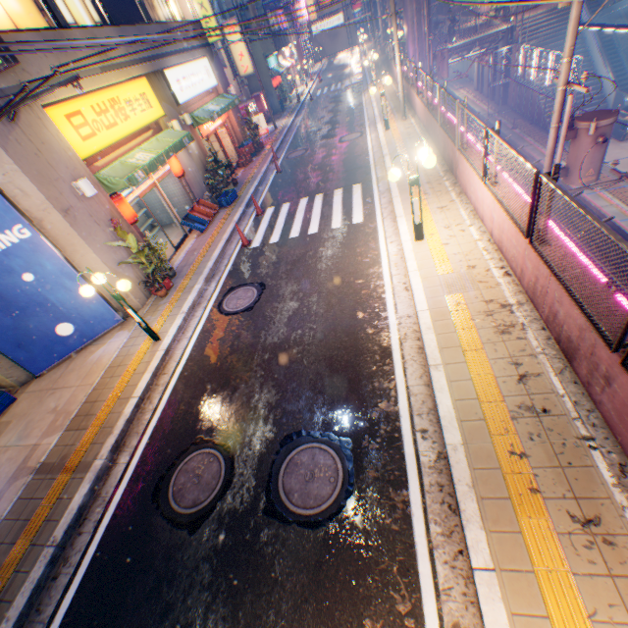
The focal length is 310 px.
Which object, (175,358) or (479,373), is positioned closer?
(479,373)

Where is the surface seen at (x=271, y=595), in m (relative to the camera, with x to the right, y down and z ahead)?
(-0.54, 3.57, 3.99)

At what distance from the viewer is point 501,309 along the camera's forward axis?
5.83 meters

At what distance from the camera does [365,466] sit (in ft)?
15.6

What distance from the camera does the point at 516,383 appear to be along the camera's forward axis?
4.77m

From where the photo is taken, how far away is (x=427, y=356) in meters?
5.58

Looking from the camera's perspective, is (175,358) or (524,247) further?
(175,358)

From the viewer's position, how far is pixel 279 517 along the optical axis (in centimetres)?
461

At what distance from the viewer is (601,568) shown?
3.18 meters

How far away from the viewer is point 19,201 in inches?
291

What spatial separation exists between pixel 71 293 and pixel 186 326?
314 centimetres

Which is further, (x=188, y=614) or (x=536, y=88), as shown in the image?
(x=536, y=88)

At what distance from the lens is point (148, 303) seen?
33.3 ft

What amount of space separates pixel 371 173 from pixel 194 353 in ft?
33.0

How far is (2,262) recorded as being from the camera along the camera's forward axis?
7.45 metres

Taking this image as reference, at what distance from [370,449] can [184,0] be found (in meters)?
22.9

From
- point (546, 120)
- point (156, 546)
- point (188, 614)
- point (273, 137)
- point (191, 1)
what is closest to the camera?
point (188, 614)

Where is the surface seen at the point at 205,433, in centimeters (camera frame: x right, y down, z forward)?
(-210, 231, 608)

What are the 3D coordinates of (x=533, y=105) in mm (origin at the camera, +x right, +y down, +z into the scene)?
(17734, -16861, 25391)

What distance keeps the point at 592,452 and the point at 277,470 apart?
4310 millimetres

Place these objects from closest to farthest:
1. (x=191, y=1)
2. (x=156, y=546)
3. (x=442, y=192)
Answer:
1. (x=156, y=546)
2. (x=442, y=192)
3. (x=191, y=1)

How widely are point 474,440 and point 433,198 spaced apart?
7490 millimetres

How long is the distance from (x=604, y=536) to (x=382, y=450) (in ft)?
8.37
